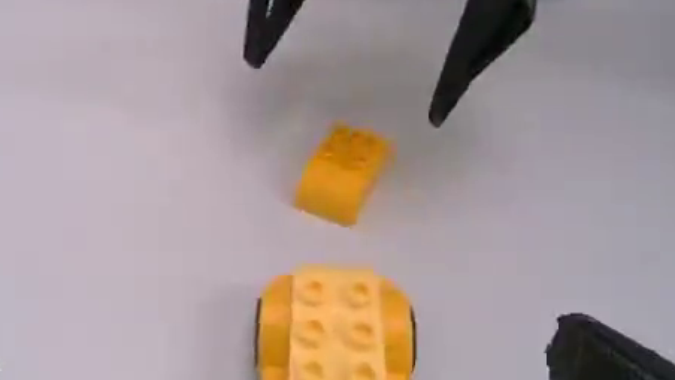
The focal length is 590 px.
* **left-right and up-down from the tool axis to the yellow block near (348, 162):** 4.0 centimeters right, 6.6 centimeters down
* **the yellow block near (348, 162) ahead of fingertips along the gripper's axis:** 18.4 centimeters
